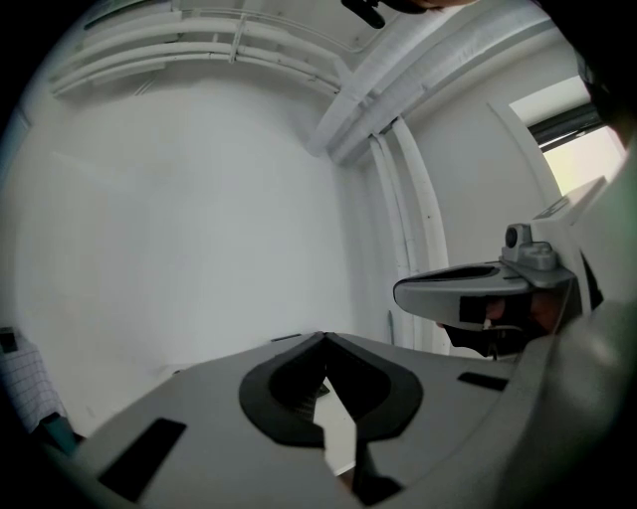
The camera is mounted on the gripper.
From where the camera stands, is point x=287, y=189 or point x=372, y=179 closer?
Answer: point x=287, y=189
